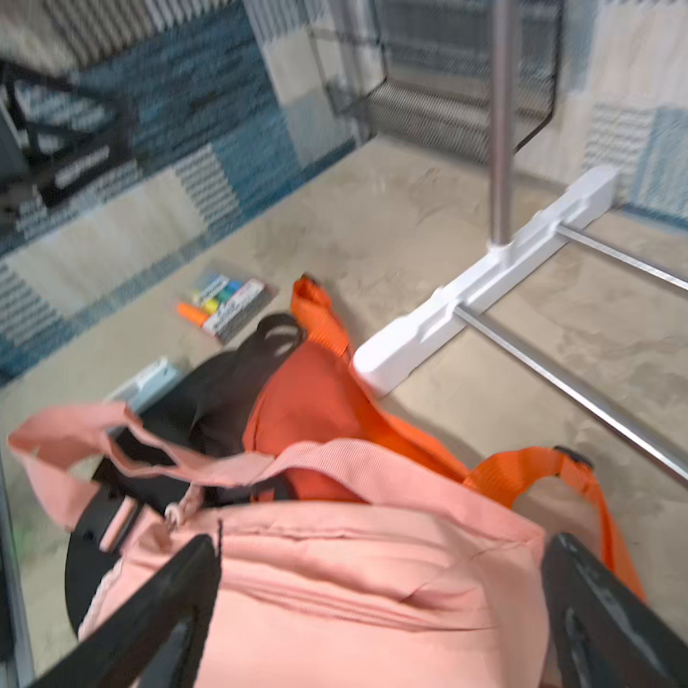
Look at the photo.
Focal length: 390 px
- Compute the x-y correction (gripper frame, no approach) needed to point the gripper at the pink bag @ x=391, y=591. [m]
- Right 0.003 meters, then down 0.117 meters.
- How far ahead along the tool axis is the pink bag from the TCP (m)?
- 0.067 meters.
